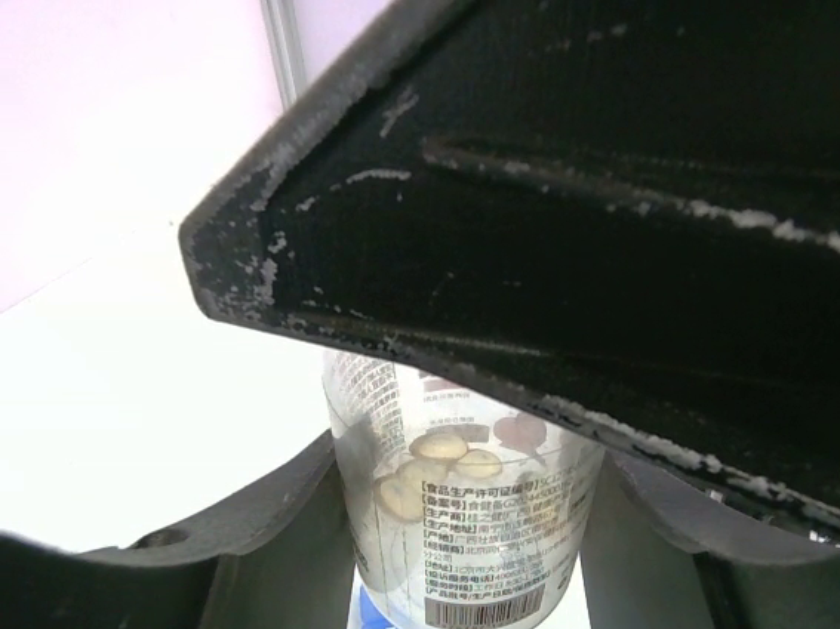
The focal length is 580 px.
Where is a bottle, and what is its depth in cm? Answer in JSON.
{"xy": [468, 492], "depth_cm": 9.7}
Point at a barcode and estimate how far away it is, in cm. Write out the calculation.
Position in the image: (442, 614)
Endpoints: (425, 617), (540, 604)
Apparent size = √((540 − 425)² + (617 − 604)²) = 116 px
Physical size ≈ 2.3 cm
Depth = focal length × physical size ÷ apparent size = 580 × 2.3 ÷ 116 = 11.5 cm
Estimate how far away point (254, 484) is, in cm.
10.3
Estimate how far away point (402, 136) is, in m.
0.057
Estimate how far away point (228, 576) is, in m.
0.070
